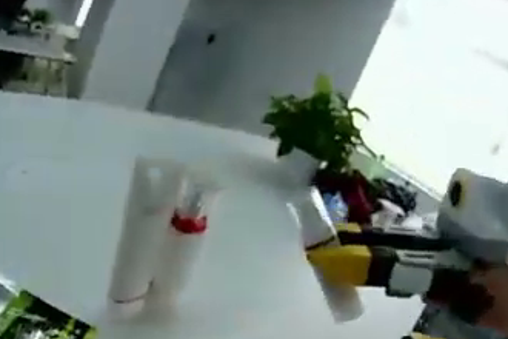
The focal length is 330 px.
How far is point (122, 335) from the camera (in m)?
0.309
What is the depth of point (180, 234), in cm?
31.4
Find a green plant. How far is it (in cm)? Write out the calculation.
Pixel: (314, 124)
Edges: (282, 95), (348, 159)
Size in the image = √((348 − 282)² + (159 − 95)²) = 92 px
True size ≈ 30.9 cm
Distance = focal length × true size ÷ size in the image = 330 × 30.9 ÷ 92 = 110.8 cm
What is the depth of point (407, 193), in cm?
146.1
